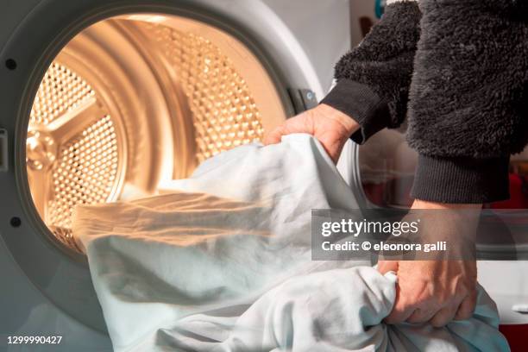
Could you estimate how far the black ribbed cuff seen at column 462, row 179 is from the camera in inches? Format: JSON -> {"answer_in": 35.1}
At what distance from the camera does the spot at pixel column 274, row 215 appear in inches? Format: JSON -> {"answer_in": 39.1}
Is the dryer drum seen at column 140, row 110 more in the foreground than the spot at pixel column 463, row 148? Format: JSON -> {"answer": false}
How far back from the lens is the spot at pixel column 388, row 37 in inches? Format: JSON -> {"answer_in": 41.9}
